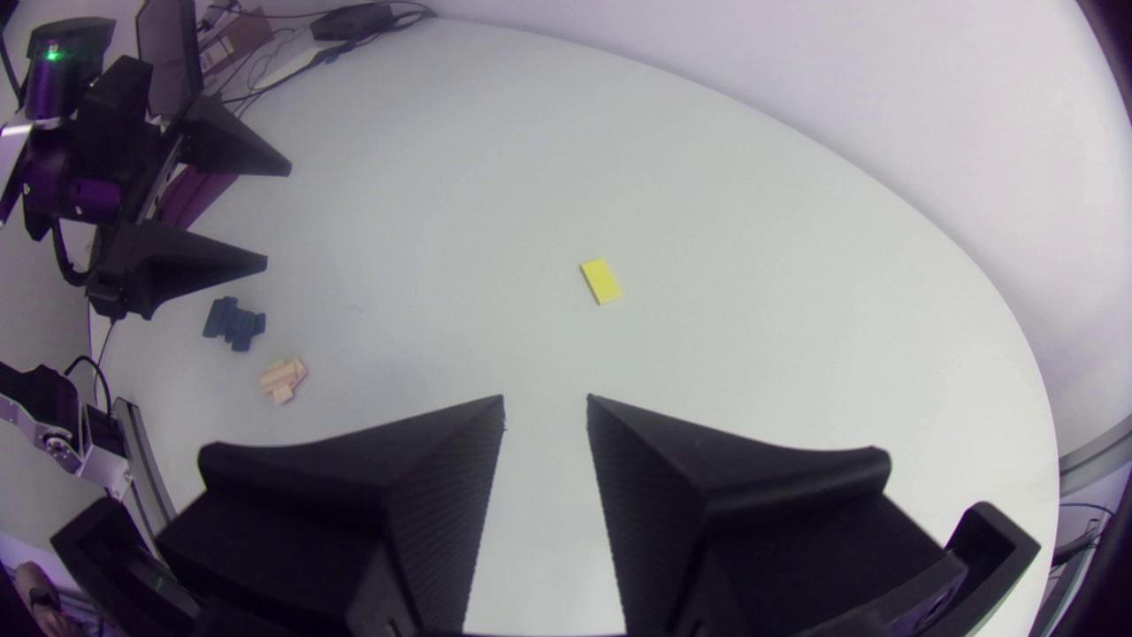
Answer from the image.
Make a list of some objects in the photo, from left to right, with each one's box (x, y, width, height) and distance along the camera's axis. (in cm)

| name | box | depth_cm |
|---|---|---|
| dark blue plastic piece | [203, 296, 62, 56] | 31.3 |
| yellow rectangular block | [260, 364, 37, 30] | 29.4 |
| black power adapter | [310, 3, 86, 39] | 67.3 |
| yellow rectangular block | [581, 258, 42, 46] | 34.5 |

